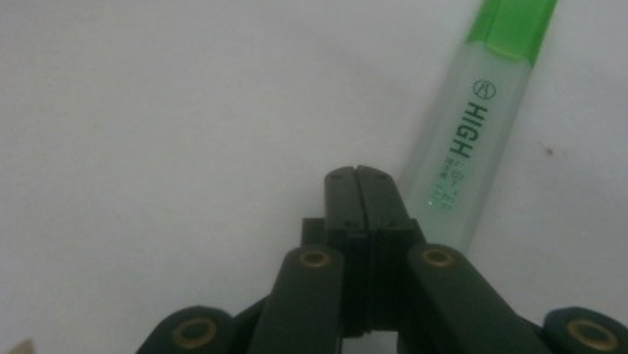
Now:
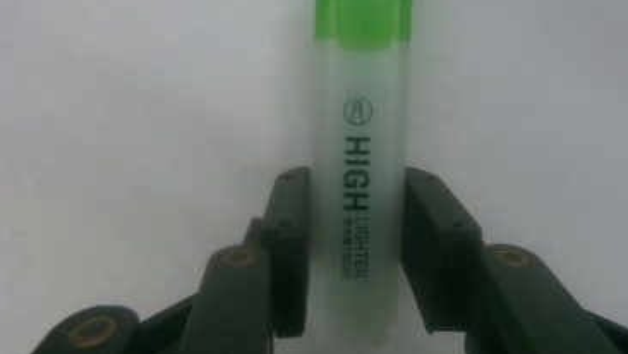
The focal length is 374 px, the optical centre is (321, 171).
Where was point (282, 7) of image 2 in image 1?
[432, 20]
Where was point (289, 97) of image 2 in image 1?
[440, 85]
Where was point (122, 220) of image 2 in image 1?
[267, 186]
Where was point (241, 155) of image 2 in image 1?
[394, 131]
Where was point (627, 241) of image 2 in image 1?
out of view
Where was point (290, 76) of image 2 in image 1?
[441, 69]
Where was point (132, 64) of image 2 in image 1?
[300, 51]
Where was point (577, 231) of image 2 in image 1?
out of view
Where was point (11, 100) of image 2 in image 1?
[182, 72]
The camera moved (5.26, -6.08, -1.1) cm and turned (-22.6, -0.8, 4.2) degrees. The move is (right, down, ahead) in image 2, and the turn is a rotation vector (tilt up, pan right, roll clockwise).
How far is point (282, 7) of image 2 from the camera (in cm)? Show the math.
In image 1: (432, 20)
Lens distortion: small
Corrected for the turn = (432, 20) rotated by (22.6, 0.8, -4.2) degrees = (452, -211)
Parallax in y = -211 − 7 = -218 px
Pixels from centre = -211 − 171 = -382 px
Depth = (focal length × move down − pixels from centre × move ahead) / parallax = (374 × (-6.08) − (-382) × (-1.1)) / (-218) = (-2273.92 − 420.2) / (-218) = -2694.12 / (-218) = 12.4 cm
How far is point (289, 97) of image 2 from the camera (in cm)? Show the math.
In image 1: (440, 85)
Lens distortion: small
Corrected for the turn = (440, 85) rotated by (22.6, 0.8, -4.2) degrees = (457, -109)
Parallax in y = -109 − 97 = -206 px
Pixels from centre = -109 − 171 = -280 px
Depth = (focal length × move down − pixels from centre × move ahead) / parallax = (374 × (-6.08) − (-280) × (-1.1)) / (-206) = (-2273.92 − 308) / (-206) = -2581.92 / (-206) = 12.5 cm
